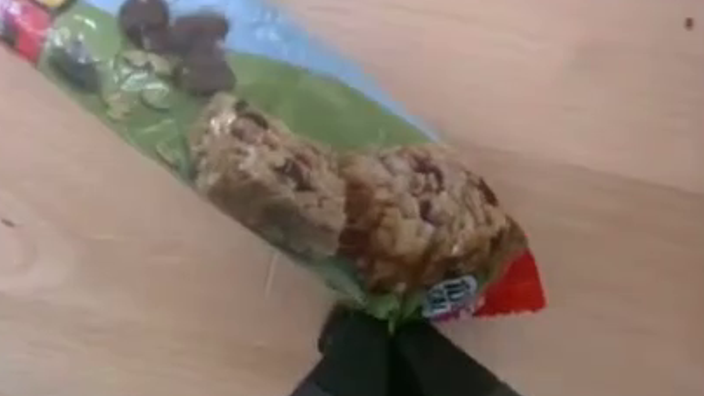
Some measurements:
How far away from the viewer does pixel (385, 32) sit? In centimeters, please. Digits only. 9.8
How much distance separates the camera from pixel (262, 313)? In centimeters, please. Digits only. 10.7
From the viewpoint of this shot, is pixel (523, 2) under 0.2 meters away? Yes
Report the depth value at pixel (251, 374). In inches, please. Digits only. 4.3
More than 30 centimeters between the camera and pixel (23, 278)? No
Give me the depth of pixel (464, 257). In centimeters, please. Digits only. 8.5
